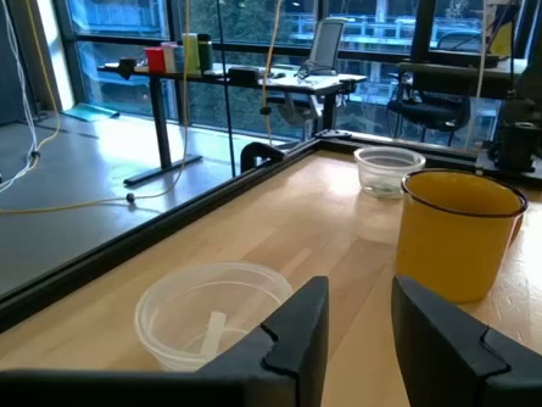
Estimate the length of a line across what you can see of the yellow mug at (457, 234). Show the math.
Physical span ~ 9.5 cm
Edges: (403, 214), (504, 252)
Span in pixels = sqrt((504 - 403)**2 + (252 - 214)**2) = 108 px
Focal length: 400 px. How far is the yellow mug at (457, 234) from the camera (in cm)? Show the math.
Depth = focal length * physical span / span in pixels = 400 * 9.5 / 108 = 35.2 cm
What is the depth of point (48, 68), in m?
3.963
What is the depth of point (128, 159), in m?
3.243
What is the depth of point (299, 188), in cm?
61.0
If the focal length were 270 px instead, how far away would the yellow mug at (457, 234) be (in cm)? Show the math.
Depth = focal length * physical span / span in pixels = 270 * 9.5 / 108 = 23.8 cm
